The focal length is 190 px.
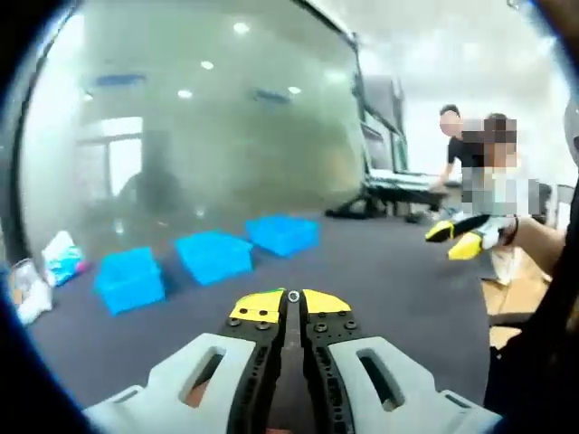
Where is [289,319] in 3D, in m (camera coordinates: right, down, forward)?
(-0.007, 0.138, 0.214)

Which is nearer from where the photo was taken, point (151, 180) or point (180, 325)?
point (180, 325)

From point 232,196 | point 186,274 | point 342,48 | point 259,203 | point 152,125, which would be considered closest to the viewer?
point 186,274

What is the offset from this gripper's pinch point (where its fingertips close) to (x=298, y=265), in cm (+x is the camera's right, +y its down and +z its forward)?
(0.7, 5.9, 24.7)

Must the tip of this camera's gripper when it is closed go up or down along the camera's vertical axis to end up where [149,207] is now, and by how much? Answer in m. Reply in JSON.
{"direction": "up", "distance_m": 0.058}

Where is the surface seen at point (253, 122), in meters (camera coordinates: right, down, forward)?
(-0.161, -0.336, 0.669)

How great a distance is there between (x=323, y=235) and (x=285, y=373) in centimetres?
43.6

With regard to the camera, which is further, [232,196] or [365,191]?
[365,191]

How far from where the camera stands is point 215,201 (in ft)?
1.961

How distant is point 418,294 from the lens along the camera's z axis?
22.4cm

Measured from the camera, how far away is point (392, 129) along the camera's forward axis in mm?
890

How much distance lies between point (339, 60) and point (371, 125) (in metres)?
0.721

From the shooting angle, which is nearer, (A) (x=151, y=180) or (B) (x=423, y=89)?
(A) (x=151, y=180)

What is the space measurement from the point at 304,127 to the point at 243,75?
39.0 centimetres

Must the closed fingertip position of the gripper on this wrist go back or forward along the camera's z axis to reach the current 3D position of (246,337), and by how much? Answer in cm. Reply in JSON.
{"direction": "back", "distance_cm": 6.7}

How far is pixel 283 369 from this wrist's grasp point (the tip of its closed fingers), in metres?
0.103

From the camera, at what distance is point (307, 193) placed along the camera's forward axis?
0.925 metres

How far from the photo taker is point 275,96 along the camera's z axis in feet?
2.380

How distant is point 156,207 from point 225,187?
0.248m

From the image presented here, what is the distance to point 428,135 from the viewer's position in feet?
6.570

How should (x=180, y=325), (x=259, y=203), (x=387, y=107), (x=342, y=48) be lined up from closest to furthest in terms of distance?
(x=180, y=325), (x=259, y=203), (x=387, y=107), (x=342, y=48)

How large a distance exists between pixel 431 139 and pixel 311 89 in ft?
6.879

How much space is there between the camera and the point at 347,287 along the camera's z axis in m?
0.277

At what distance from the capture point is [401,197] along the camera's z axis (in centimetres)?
70.1

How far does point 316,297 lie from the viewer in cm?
9.1

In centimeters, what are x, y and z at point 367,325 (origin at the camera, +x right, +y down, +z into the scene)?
(8.6, 13.7, 18.7)

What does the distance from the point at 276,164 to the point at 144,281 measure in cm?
65.5
